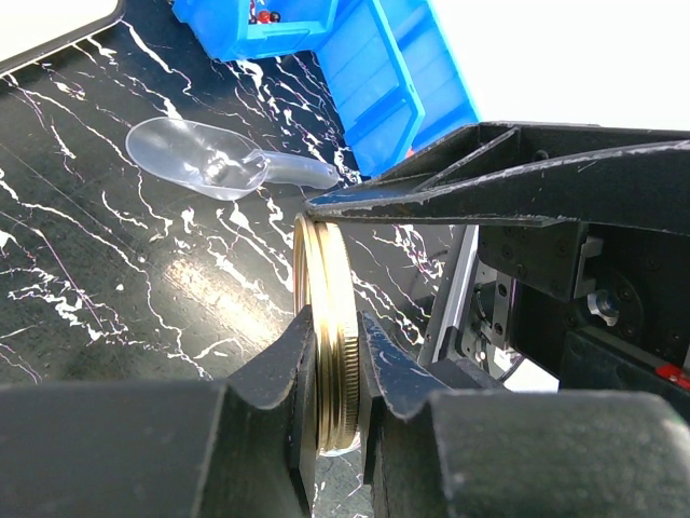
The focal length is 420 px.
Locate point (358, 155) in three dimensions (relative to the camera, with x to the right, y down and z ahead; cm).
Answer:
(1.5, -13.3, 52.3)

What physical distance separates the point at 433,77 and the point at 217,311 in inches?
17.39

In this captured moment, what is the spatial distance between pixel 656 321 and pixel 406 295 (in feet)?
1.218

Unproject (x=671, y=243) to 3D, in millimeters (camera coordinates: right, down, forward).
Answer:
(102, -6, 130)

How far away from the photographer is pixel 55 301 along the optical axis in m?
0.269

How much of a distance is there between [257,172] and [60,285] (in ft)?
0.568

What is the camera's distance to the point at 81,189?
0.993 ft

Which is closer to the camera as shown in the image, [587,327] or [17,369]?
[587,327]

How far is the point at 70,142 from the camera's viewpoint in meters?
0.308

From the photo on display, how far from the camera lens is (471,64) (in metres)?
0.672

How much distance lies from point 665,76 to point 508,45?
22.2 cm

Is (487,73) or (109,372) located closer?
(109,372)

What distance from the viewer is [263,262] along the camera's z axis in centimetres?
38.6

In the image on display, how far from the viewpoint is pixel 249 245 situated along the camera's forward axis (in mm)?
382

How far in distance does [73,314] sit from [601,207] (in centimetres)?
30.0

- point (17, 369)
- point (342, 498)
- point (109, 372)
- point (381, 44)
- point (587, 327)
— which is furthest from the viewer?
point (381, 44)

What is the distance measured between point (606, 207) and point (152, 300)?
0.296 metres

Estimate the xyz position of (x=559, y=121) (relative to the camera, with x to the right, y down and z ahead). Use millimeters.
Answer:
(348, -232, 682)

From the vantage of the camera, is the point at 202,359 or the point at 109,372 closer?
the point at 109,372

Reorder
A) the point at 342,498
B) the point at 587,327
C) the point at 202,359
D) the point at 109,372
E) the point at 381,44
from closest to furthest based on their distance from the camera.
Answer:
the point at 587,327 → the point at 109,372 → the point at 202,359 → the point at 342,498 → the point at 381,44

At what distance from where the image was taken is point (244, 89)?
17.42 inches

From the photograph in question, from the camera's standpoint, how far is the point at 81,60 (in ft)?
1.099

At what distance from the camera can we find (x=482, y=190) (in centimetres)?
12.1
